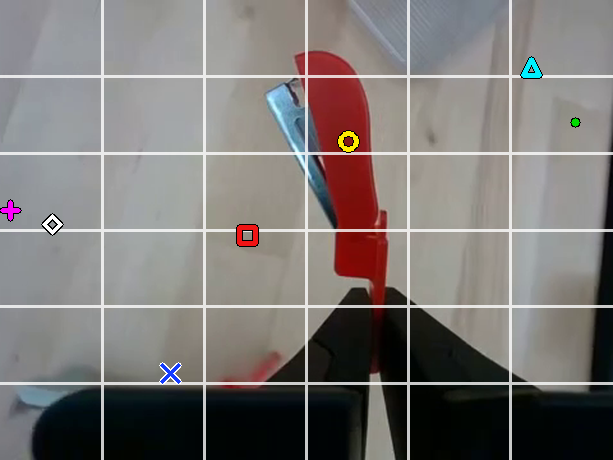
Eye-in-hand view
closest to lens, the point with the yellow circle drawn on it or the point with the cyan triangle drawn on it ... the point with the yellow circle drawn on it
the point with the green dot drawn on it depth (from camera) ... 252 mm
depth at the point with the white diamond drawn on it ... 197 mm
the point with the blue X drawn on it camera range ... 196 mm
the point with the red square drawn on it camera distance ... 211 mm
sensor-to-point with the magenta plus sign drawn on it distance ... 195 mm
